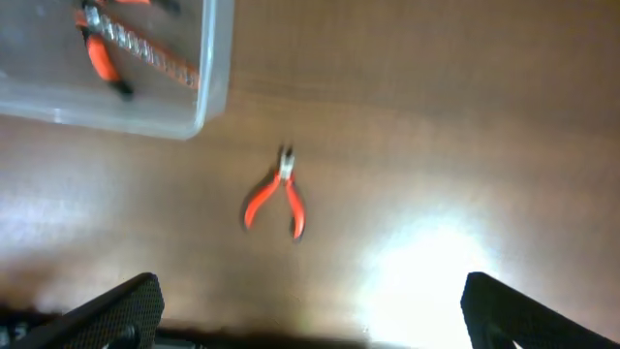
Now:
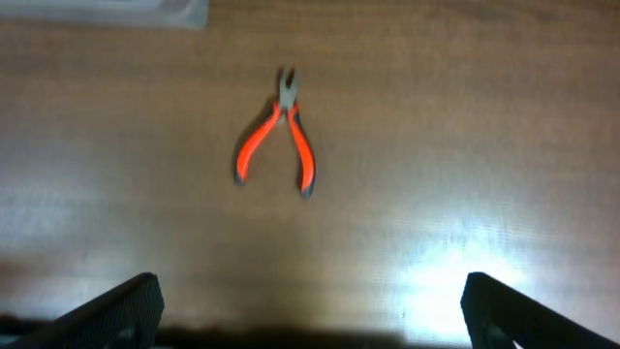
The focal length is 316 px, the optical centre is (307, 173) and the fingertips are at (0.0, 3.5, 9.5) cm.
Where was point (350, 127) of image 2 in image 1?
[333, 192]
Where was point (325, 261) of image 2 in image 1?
[308, 288]
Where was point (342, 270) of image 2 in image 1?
[321, 295]
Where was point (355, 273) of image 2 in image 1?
[331, 297]
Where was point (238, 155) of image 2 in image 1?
[246, 209]
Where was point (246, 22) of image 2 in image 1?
[255, 110]
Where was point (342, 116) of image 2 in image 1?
[329, 182]
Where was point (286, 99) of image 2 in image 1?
[284, 172]
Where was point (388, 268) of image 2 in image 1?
[358, 294]
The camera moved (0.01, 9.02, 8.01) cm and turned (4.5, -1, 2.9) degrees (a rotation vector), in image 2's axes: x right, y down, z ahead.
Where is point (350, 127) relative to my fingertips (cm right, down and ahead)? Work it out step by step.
In image 1: (333, 192)
Lens distortion: small
Without the rotation = (333, 192) rotated by (-4.5, 1, -2.9) degrees = (340, 216)
Shift in y = 216 − 127 = 89 px
Pixels from centre = 216 − 173 = 43 px
Depth = (focal length × move down − pixels from centre × move ahead) ÷ shift = (316 × 9.02 − 43 × 8.01) ÷ 89 = (2850.32 − 344.43) ÷ 89 = 2505.89 ÷ 89 = 28.2 cm
Right of the camera = (x − centre x) × depth ÷ focal length = (350 − 307) × 28.2 ÷ 316 = 3.8 cm
Down from the camera = (y − centre y) × depth ÷ focal length = (127 − 173) × 28.2 ÷ 316 = -4.1 cm
Offset = (right, down, depth) − fingertips = (3.8, -4.1, 28.2) − (0.0, 3.5, 9.5) = (3.8, -7.6, 18.7) cm
Between the fingers? no
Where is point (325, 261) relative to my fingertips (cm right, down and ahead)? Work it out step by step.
In image 1: (308, 288)
Lens distortion: small
Without the rotation = (308, 288) rotated by (-4.5, 1, -2.9) degrees = (320, 317)
Shift in y = 317 − 261 = 56 px
Pixels from centre = 317 − 173 = 144 px
Depth = (focal length × move down − pixels from centre × move ahead) ÷ shift = (316 × 9.02 − 144 × 8.01) ÷ 56 = (2850.32 − 1153.44) ÷ 56 = 1696.88 ÷ 56 = 30.3 cm
Right of the camera = (x − centre x) × depth ÷ focal length = (325 − 307) × 30.3 ÷ 316 = 1.7 cm
Down from the camera = (y − centre y) × depth ÷ focal length = (261 − 173) × 30.3 ÷ 316 = 8.4 cm
Offset = (right, down, depth) − fingertips = (1.7, 8.4, 30.3) − (0.0, 3.5, 9.5) = (1.7, 4.9, 20.8) cm
Between the fingers? no
